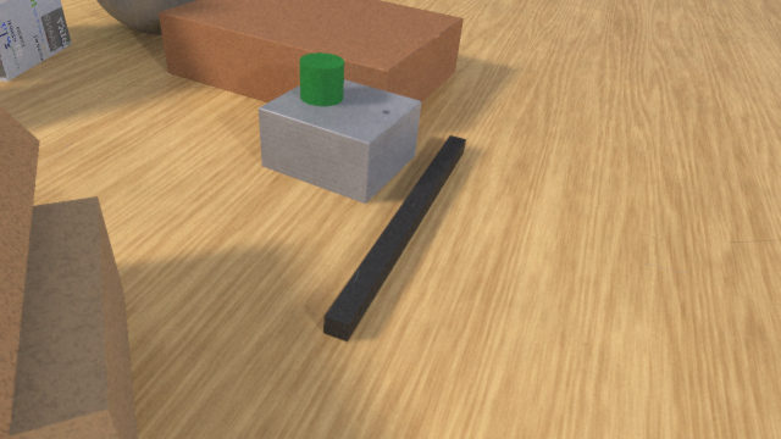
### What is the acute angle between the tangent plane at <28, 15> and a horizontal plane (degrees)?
90

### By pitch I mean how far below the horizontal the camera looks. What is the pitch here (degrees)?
36

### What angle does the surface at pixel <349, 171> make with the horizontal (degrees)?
90

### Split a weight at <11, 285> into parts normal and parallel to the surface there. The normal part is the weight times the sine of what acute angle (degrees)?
29

